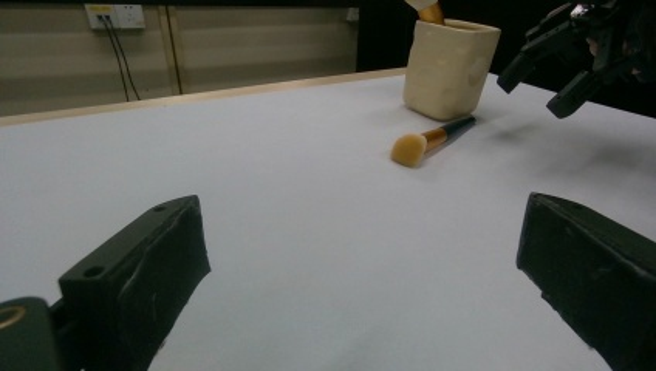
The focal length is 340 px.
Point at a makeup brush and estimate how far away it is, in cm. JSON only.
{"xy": [413, 144], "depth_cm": 31.7}
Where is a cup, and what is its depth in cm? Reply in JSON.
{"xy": [452, 50], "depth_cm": 37.9}
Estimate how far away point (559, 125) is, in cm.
44.6
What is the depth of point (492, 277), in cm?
21.0
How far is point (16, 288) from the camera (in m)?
0.179
